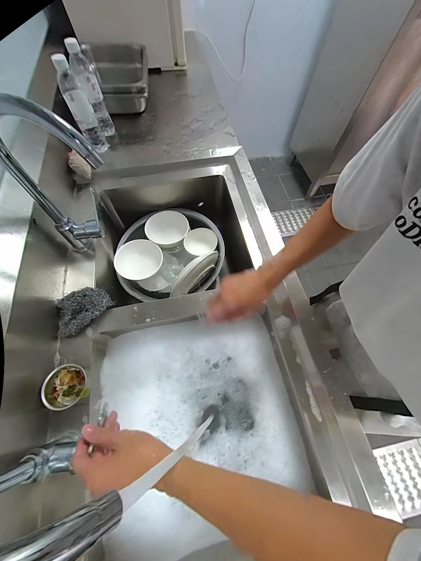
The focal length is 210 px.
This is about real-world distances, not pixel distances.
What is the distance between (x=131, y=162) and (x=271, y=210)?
50.10 inches

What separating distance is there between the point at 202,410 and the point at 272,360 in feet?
0.654

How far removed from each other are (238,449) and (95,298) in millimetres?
450

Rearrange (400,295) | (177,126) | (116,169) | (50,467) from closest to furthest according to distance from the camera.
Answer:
1. (400,295)
2. (50,467)
3. (116,169)
4. (177,126)

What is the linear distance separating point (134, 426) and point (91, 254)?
1.445ft

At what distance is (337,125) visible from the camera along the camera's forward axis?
4.448ft

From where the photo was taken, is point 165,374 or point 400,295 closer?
point 400,295

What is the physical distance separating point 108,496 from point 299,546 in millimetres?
161

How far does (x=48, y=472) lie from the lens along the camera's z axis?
0.306 metres

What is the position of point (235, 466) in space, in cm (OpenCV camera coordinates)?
(5.2, 38.8, 43.7)

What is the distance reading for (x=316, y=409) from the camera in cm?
39.9

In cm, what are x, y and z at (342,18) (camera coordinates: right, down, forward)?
(67.6, -134.3, 107.5)

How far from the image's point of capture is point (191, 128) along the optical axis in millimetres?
792

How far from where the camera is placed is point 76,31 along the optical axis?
2.605 ft

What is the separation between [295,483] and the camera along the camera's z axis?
411mm

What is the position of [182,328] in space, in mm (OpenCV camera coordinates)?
(-70, 119, 522)

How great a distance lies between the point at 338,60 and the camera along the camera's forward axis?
3.816 ft

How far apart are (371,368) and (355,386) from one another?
0.085 meters

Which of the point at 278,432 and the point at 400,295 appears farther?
the point at 278,432

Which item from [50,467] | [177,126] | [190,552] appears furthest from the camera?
[177,126]

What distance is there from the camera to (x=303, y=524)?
0.188m

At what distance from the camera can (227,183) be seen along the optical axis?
2.292 feet

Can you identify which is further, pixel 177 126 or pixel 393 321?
pixel 177 126
